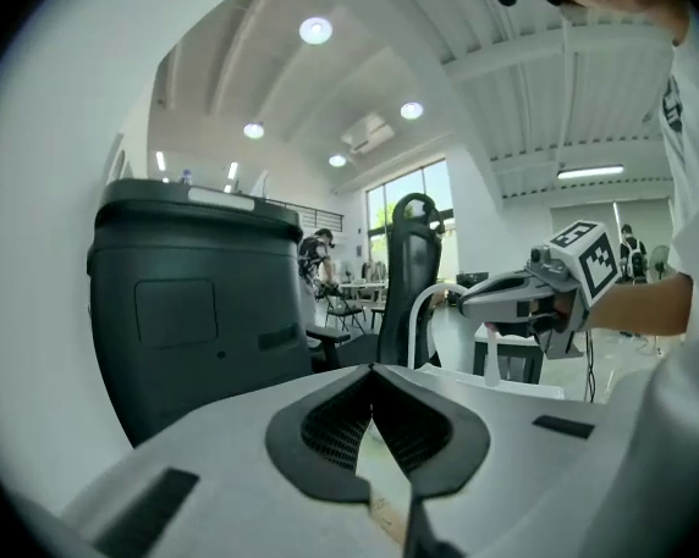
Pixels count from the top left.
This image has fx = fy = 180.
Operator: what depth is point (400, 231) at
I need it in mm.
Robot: 564 mm.
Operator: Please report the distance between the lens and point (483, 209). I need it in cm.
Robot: 349 cm.
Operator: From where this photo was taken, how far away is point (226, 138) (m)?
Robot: 3.80 m.
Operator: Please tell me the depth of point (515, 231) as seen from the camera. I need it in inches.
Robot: 118 in.
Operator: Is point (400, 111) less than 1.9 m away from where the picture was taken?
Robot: Nope.
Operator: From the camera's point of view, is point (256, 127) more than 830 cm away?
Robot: Nope.
